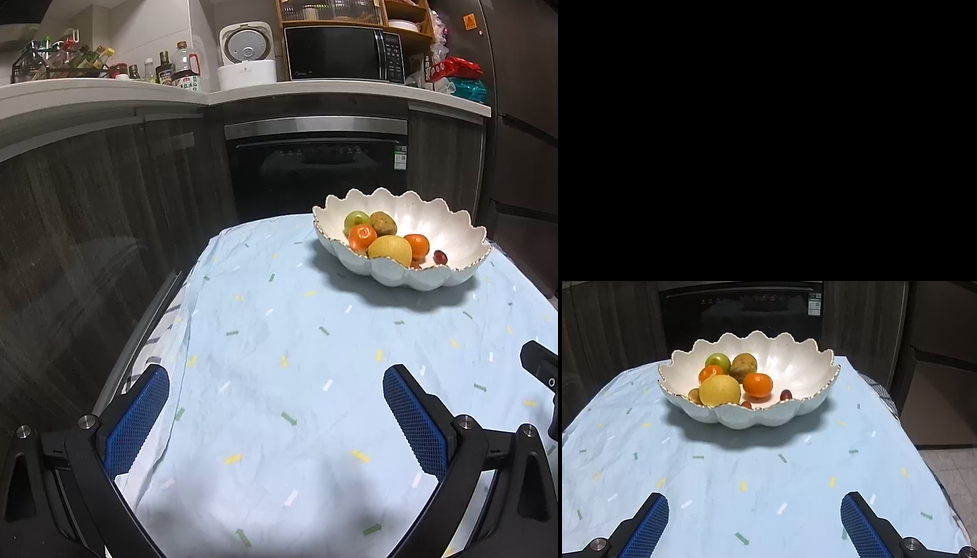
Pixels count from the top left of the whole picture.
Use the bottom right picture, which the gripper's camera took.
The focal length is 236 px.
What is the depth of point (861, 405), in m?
0.357
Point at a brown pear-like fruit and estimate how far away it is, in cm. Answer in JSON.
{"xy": [743, 366], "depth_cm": 40.8}
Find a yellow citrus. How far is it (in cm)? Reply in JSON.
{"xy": [719, 391], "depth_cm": 31.8}
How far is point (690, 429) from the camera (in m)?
0.332
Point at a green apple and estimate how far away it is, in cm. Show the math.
Position in the image: (717, 361)
Opposite edges: (707, 357), (731, 366)
Span in pixels = √((731 − 707)² + (366 − 357)²) = 26 px
Real span ≈ 4.6 cm
Depth = focal length × real span ÷ span in pixels = 236 × 4.6 ÷ 26 = 41.8 cm
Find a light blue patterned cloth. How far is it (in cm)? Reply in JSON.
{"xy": [750, 483], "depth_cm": 25.2}
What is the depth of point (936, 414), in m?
0.802
